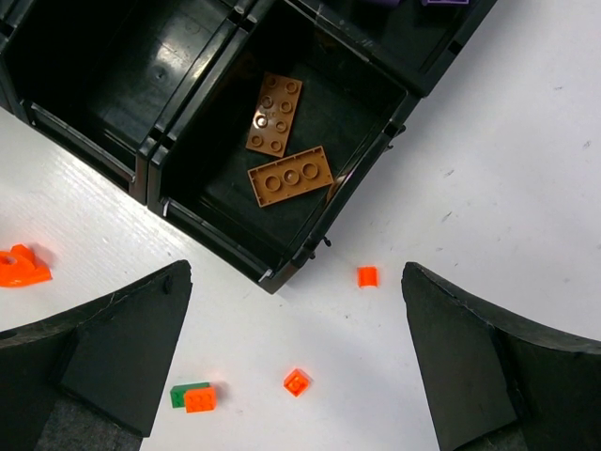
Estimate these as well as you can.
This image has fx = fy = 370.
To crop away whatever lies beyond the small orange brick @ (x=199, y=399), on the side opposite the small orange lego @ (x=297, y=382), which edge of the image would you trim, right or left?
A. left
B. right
A
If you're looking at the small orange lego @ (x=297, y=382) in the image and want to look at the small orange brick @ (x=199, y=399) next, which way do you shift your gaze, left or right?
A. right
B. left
B
